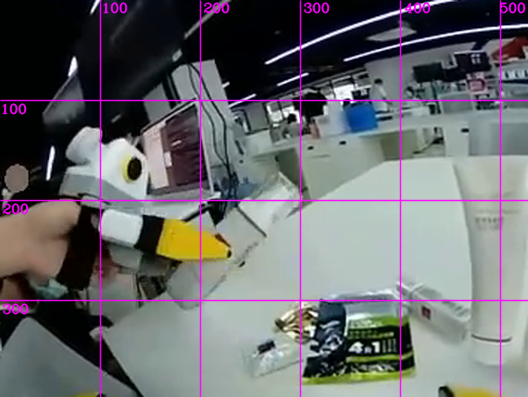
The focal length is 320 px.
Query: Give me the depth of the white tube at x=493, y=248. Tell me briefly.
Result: The white tube at x=493, y=248 sits about 7.4 inches away.
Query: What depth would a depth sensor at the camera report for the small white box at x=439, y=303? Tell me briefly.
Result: Looks like 11.1 inches.
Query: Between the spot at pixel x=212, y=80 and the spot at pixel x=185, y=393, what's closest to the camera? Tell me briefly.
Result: The spot at pixel x=185, y=393 is closer to the camera.
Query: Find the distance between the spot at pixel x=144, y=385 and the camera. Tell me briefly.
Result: Around 13.2 inches.
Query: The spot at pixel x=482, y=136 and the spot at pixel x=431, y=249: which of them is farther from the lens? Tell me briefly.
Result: I'd go with the spot at pixel x=482, y=136.
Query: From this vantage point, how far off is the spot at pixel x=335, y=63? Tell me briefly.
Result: The camera is 217.3 inches from the spot at pixel x=335, y=63.
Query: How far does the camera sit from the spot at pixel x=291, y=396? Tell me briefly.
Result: 10.3 inches, roughly.
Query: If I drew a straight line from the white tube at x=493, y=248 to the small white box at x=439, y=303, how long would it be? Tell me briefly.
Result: It's about 4.8 inches.
